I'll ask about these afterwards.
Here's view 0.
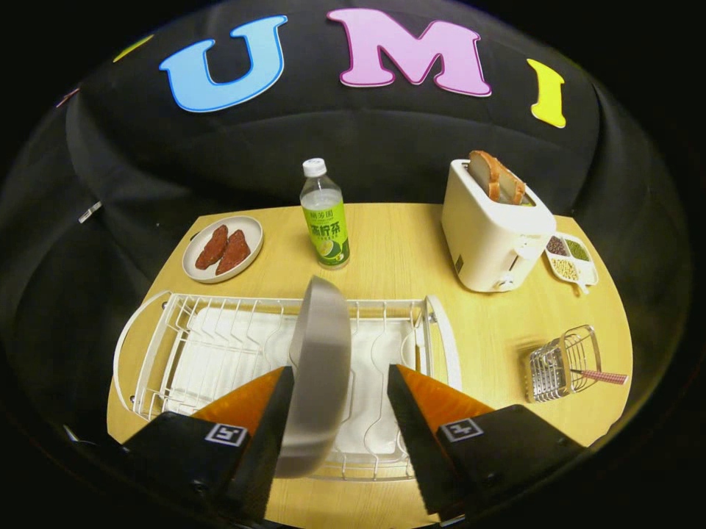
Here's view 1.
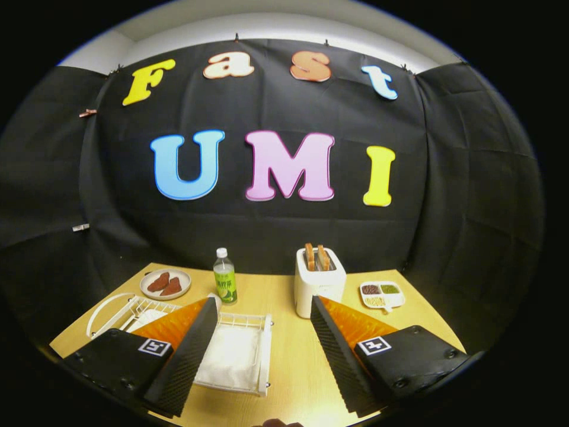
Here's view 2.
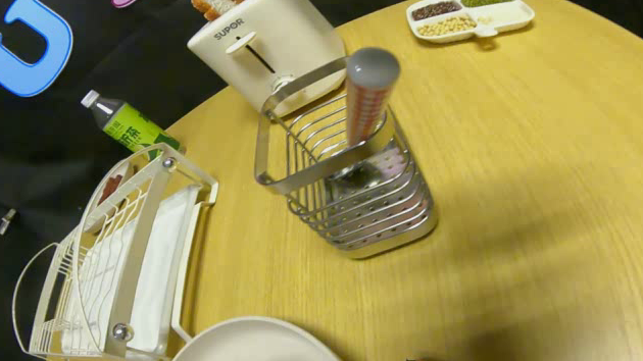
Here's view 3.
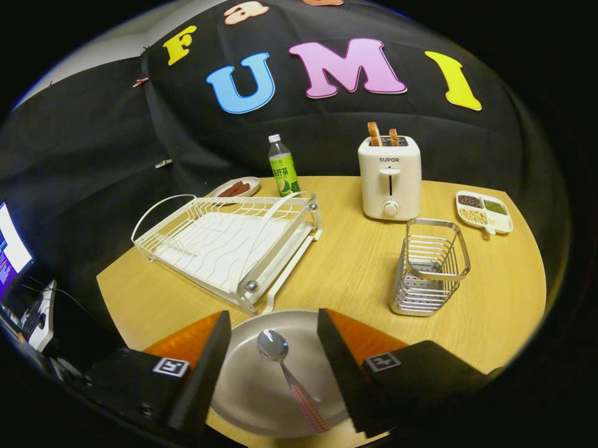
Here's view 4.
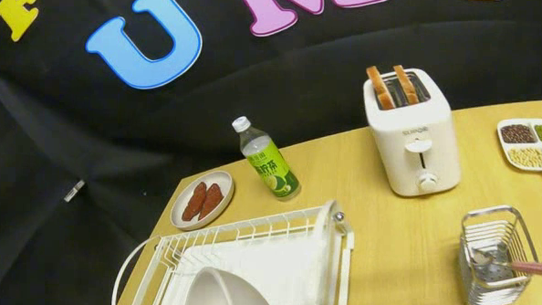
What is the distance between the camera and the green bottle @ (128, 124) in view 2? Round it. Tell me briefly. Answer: 46cm or so.
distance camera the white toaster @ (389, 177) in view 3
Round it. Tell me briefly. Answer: About 34cm from the camera.
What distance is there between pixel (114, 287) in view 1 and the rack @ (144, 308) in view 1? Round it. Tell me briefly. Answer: They're about 51cm apart.
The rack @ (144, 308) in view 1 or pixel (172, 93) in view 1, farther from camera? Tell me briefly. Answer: Pixel (172, 93) in view 1 is deeper.
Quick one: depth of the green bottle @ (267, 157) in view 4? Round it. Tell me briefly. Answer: Looks like 56cm.
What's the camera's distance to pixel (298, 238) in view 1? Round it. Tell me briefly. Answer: About 78cm.
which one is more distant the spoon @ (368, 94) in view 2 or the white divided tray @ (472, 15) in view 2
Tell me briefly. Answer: The white divided tray is deeper.
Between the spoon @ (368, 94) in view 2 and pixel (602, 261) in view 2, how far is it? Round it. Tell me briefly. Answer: Best guess: 15cm.
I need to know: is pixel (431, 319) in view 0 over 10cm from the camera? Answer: Yes
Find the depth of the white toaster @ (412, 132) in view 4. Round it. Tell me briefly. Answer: I'd say 38cm.
